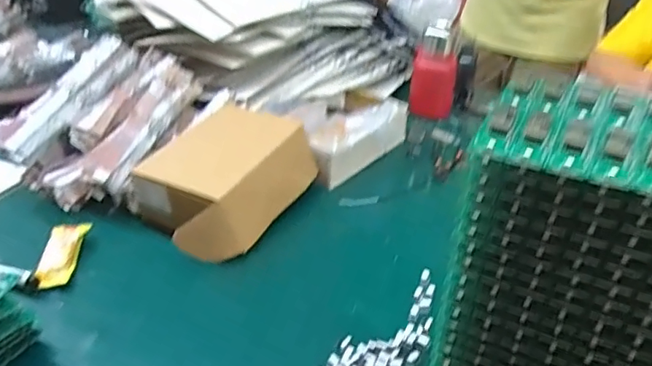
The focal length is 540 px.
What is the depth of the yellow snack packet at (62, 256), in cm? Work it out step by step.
Edge pixels: (73, 224), (46, 289)
Actual span ≈ 9.1 cm
Span in pixels = √((73 - 46)² + (289 - 224)²) = 70 px
Distance from the camera = focal length · actual span / span in pixels = 540 · 9.1 / 70 = 70.2 cm
